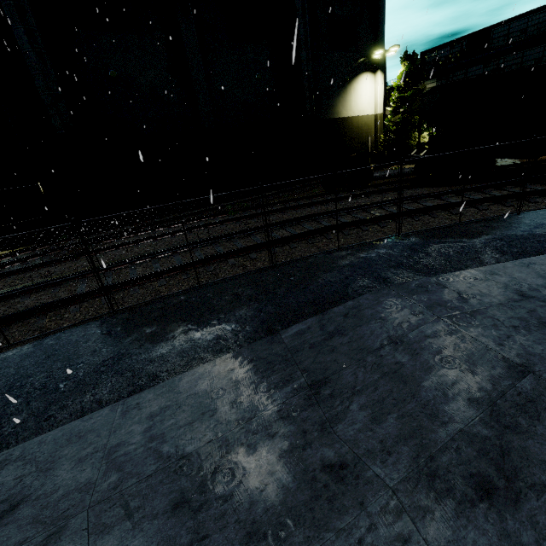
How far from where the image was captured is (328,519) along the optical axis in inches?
82.8

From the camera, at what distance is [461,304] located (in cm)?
436

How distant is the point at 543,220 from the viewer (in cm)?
765

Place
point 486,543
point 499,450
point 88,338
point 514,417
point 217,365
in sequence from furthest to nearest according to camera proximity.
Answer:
point 88,338
point 217,365
point 514,417
point 499,450
point 486,543

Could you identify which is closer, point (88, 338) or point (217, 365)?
point (217, 365)

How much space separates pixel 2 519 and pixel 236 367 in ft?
8.25

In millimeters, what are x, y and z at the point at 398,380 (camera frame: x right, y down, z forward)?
(1472, 1252, 3193)

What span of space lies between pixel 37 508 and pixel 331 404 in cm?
293

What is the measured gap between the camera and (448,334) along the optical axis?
12.3ft

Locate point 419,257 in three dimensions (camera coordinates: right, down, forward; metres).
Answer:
(3.72, -0.40, 6.95)

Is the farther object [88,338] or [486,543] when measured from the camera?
[88,338]

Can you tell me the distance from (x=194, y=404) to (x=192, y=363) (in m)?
1.16

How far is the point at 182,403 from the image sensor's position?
334cm

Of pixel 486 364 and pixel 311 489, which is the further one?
pixel 486 364

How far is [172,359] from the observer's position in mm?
4449

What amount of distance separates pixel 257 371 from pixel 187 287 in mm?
3923

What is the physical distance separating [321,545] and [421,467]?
3.41 ft

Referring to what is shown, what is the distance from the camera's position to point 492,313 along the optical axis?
4039 millimetres

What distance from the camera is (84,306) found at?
6488 millimetres

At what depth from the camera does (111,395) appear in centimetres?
395

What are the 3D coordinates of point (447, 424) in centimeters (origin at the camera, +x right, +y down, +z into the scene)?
(168, 146, 263)

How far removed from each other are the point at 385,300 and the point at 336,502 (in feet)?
10.7

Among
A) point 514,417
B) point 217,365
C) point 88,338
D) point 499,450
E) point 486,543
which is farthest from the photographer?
point 88,338
